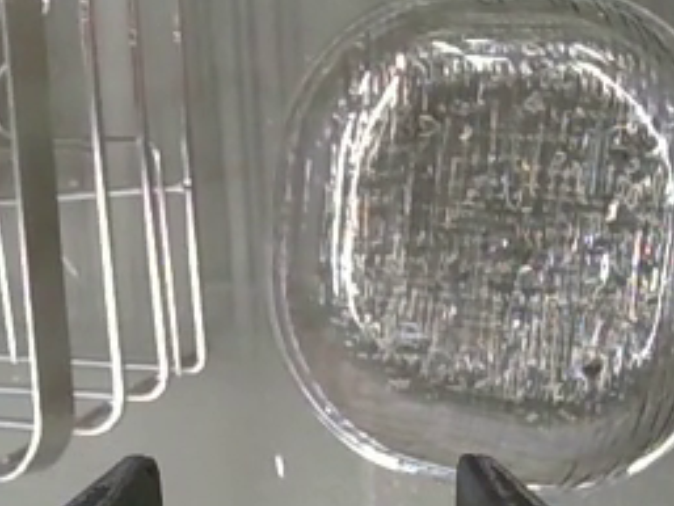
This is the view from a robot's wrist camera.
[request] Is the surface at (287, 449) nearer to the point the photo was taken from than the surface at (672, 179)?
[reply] no
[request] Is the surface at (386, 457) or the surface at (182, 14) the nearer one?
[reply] the surface at (386, 457)
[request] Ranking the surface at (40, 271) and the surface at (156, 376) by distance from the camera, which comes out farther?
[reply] the surface at (156, 376)
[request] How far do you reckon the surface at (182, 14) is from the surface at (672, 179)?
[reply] about 0.189 m
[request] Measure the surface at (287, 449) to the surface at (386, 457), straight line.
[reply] about 0.058 m
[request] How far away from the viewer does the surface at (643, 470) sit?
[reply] about 0.297 m
